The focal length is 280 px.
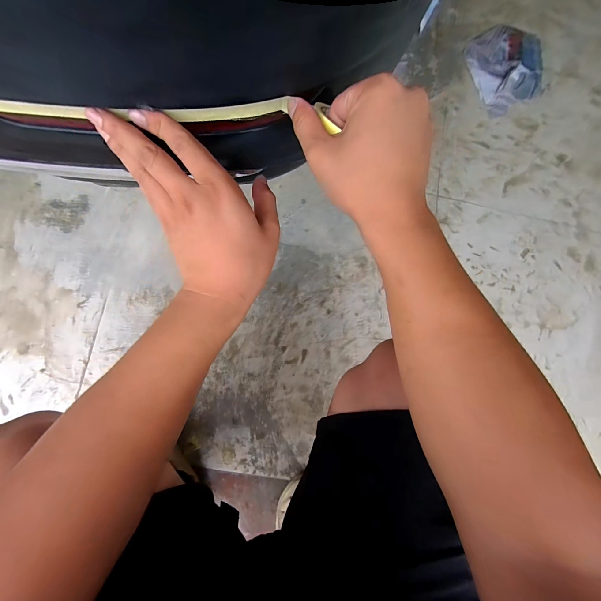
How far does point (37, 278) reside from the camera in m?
0.649

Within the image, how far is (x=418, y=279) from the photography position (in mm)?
198

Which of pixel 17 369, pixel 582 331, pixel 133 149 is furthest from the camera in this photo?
pixel 582 331

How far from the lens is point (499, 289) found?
0.773 metres

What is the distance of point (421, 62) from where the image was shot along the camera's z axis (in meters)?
0.840

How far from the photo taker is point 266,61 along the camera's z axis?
0.206 meters

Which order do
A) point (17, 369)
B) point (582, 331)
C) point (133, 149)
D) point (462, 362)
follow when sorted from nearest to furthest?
point (462, 362) < point (133, 149) < point (17, 369) < point (582, 331)

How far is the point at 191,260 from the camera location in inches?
8.87

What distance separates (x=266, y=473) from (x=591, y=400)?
0.836 m

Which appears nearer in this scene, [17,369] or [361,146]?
[361,146]

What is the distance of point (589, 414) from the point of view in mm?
719

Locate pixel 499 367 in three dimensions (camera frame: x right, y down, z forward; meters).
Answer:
(0.125, 0.042, 0.177)

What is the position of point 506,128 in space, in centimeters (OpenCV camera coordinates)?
(60.6, -50.7, 83.0)

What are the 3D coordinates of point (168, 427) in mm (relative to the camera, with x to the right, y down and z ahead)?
(-95, 91, 203)

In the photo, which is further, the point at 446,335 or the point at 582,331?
the point at 582,331

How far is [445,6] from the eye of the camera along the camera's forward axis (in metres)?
0.875

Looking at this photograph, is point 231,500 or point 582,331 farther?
point 582,331

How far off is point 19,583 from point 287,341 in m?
0.564

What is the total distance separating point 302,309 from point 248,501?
447 mm

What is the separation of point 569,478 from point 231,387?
60.2 centimetres

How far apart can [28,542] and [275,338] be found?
550 mm

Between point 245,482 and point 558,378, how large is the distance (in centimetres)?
82.8

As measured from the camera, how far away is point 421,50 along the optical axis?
2.755 ft
